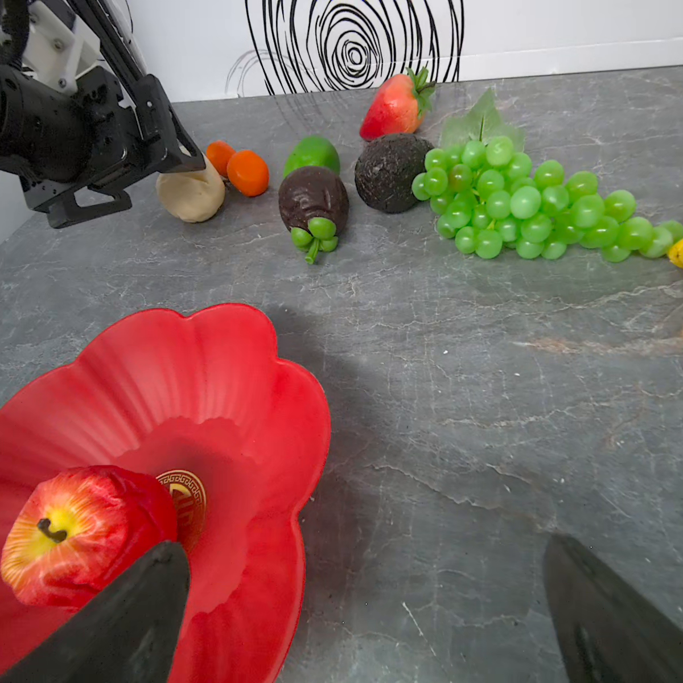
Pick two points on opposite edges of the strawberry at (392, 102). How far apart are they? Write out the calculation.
Physical span: about 5.2 cm
Edge pixels: (376, 94), (423, 117)
Span in pixels = sqrt((423 - 376)^2 + (117 - 94)^2) = 52 px
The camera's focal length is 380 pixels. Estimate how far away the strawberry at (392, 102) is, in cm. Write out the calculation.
Depth = focal length * physical span / span in pixels = 380 * 5.2 / 52 = 38.0 cm
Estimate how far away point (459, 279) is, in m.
0.290
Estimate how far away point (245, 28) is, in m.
0.563
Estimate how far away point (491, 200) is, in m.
0.256
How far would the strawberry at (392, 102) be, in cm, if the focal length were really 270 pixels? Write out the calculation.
Depth = focal length * physical span / span in pixels = 270 * 5.2 / 52 = 27.0 cm
